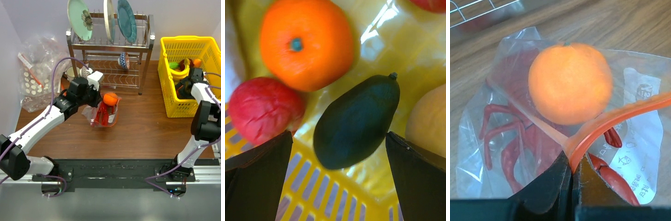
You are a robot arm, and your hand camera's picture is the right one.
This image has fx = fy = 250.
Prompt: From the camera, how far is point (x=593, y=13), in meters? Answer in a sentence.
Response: Looking through the camera, point (x=593, y=13) is about 0.383 m away.

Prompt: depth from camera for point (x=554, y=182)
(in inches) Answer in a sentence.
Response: In this image, the depth of point (x=554, y=182) is roughly 3.6 in.

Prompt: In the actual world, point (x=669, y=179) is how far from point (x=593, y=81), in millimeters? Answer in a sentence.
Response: From point (x=669, y=179) to point (x=593, y=81) it is 230 mm.

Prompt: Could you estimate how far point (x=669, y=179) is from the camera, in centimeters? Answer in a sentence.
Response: Relative to the camera, point (x=669, y=179) sits at a depth of 34.6 cm.

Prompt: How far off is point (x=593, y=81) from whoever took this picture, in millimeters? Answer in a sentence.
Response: The range from the camera to point (x=593, y=81) is 204 mm.

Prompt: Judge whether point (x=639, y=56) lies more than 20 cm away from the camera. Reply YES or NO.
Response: YES.

